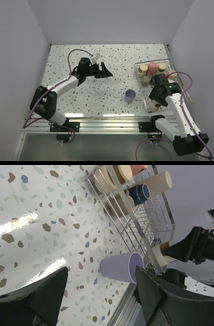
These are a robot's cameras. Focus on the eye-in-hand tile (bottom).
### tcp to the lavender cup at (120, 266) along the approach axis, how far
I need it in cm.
9.6 centimeters

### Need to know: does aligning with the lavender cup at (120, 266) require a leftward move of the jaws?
No

